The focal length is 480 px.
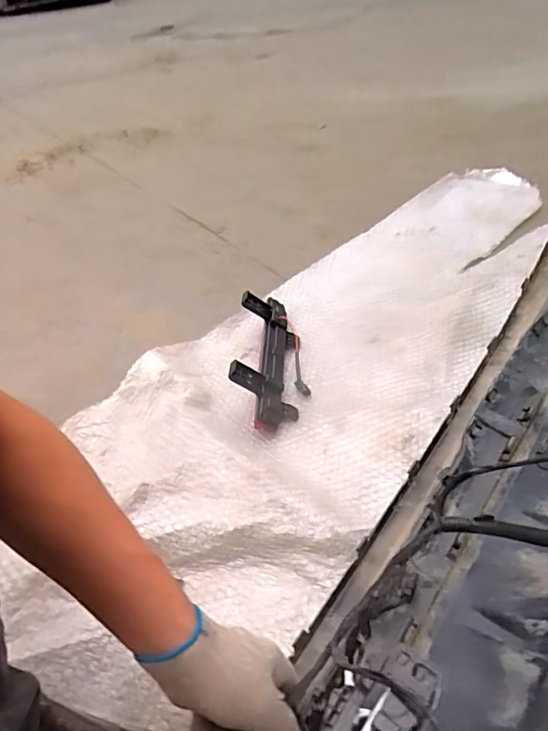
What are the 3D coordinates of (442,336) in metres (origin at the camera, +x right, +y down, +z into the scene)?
(0.281, -0.049, 0.805)

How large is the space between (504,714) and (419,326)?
56.3 cm

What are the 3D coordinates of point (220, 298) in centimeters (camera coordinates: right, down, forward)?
(-10.4, -13.0, 93.2)

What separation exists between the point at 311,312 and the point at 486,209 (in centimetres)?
53.6

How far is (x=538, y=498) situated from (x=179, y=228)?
38.96 inches

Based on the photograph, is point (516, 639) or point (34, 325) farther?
point (34, 325)

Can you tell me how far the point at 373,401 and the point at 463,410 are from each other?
0.127 meters

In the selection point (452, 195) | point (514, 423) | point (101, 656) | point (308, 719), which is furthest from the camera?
point (452, 195)

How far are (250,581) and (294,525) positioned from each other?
0.076 m

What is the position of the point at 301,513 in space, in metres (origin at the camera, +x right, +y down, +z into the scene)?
(0.032, 0.170, 0.556)

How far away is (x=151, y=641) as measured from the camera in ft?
1.134

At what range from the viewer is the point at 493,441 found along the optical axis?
1.950ft

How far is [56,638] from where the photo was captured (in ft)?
1.619

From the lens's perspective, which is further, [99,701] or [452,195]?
[452,195]

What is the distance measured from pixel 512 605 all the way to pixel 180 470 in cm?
38.8

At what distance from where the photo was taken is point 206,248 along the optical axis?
109.3 centimetres

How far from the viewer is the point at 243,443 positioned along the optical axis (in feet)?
2.140

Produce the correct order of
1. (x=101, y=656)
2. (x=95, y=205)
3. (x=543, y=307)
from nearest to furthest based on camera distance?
(x=101, y=656)
(x=543, y=307)
(x=95, y=205)

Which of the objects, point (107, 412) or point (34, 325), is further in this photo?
point (34, 325)

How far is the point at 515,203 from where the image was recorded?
110.1cm

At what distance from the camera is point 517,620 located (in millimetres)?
453

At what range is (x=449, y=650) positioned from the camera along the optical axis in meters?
0.464

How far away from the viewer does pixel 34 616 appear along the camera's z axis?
0.511m
